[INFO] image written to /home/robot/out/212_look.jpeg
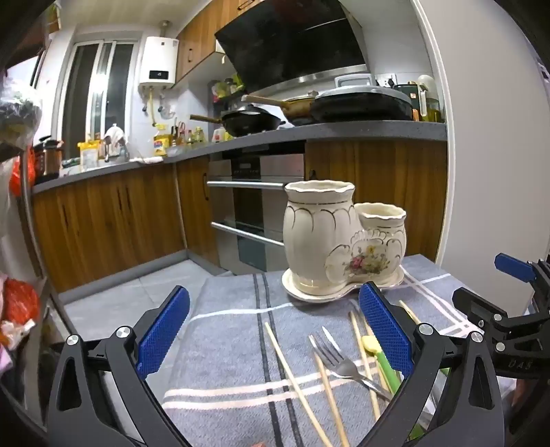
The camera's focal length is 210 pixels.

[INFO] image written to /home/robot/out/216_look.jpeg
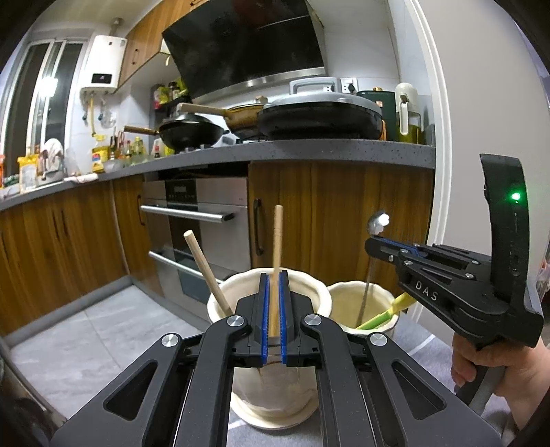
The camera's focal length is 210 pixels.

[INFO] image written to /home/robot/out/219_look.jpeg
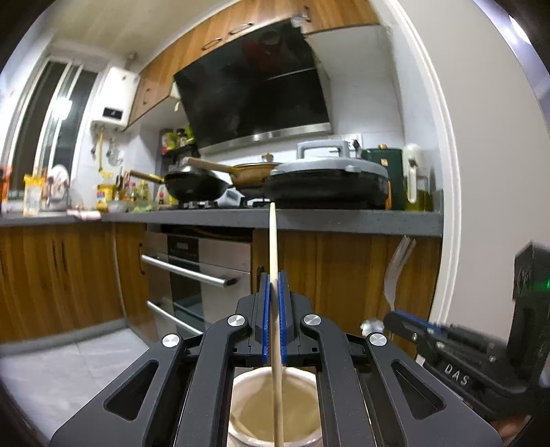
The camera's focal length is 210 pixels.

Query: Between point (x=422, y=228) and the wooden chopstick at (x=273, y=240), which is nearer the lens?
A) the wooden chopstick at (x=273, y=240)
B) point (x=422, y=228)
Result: A
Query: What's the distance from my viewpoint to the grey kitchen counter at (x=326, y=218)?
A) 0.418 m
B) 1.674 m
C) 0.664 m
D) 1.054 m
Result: A
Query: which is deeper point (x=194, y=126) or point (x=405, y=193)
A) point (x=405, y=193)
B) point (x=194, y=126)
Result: B
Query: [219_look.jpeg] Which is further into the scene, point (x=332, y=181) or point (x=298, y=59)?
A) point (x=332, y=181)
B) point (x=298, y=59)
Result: B
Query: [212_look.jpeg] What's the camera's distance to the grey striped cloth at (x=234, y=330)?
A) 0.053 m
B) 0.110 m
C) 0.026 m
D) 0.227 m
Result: D
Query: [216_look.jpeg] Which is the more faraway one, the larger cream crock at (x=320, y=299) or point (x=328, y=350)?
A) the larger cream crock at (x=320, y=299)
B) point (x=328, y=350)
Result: A
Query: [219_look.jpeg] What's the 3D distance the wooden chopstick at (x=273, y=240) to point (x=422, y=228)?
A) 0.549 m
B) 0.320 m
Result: B
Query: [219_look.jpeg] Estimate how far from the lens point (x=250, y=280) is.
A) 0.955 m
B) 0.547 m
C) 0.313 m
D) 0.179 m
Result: B
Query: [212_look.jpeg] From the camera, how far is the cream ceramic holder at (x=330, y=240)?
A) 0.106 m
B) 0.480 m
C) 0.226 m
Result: C
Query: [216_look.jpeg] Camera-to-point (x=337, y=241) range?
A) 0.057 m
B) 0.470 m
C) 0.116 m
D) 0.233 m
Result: B
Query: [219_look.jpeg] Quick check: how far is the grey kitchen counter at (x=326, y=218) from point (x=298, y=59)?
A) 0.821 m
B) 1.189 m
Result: A
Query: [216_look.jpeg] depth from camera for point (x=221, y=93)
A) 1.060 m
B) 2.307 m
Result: A
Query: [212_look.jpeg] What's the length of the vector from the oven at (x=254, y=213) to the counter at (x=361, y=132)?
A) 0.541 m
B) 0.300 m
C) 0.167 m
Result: A
